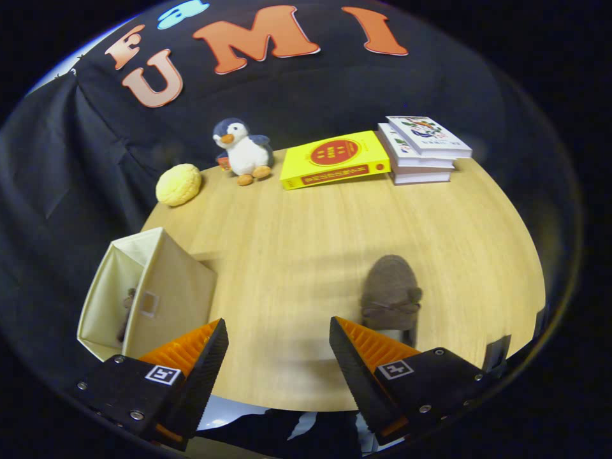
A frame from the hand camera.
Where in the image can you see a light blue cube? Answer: No light blue cube in view.
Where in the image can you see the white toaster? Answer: Can't see any white toaster.
Length of the straight line joining the brown shoe located at (391, 293) and point (106, 173)? [cm] No need to be exact. Say it as you would aloud. Answer: One hundred thirty centimetres.
